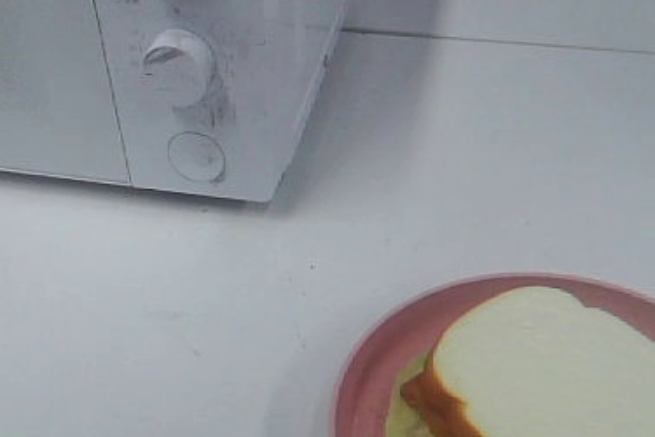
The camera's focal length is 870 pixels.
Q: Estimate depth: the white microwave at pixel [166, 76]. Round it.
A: 18in.
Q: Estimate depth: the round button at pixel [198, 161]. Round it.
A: 21in.
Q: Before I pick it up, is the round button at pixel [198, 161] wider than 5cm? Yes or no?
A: No.
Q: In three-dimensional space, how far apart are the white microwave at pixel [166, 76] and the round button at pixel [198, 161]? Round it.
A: 3in.
